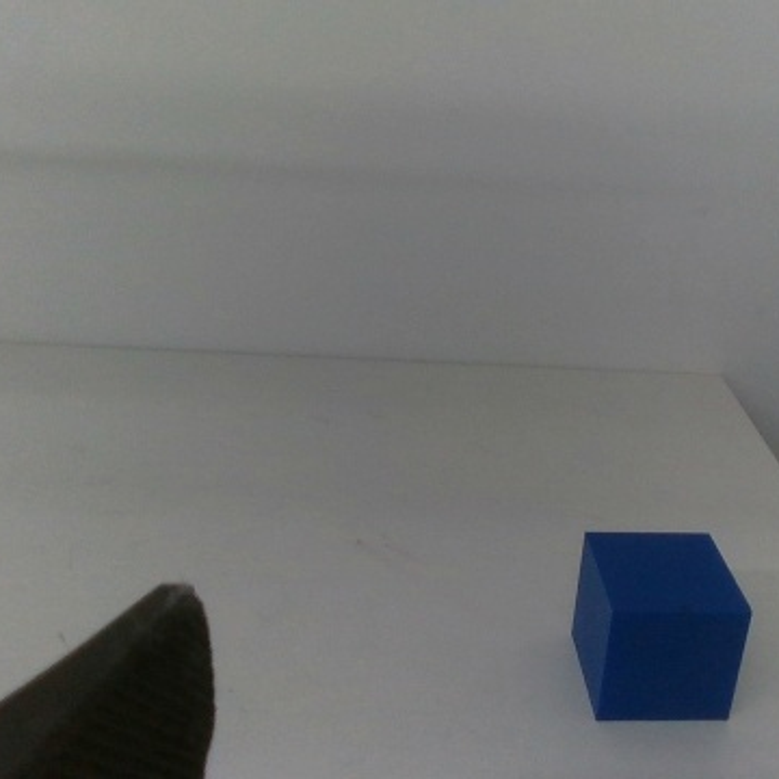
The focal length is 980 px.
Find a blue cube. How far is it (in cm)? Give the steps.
Position in the image: (661, 624)
Opposite edges: (661, 533), (661, 719)
Apparent size = 719 − 533 = 186 px
Actual size ≈ 6.7 cm
Depth = focal length × actual size / apparent size = 980 × 6.7 / 186 = 35.3 cm
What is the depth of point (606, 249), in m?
0.627
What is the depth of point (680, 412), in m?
0.607
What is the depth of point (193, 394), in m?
0.594
